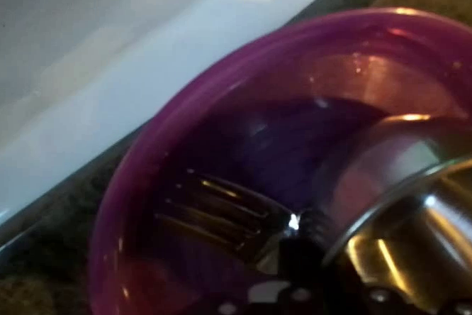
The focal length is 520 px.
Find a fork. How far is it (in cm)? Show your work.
Location: (224, 214)
Opposite edges: (215, 245), (243, 187)
Size in pixels = √((243 − 215)² + (245 − 187)²) = 64 px
Actual size ≈ 2.4 cm
Depth = focal length × actual size ÷ size in pixels = 520 × 2.4 ÷ 64 = 19.5 cm
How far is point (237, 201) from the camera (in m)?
0.19
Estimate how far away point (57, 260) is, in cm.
19.8
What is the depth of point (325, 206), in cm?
15.7
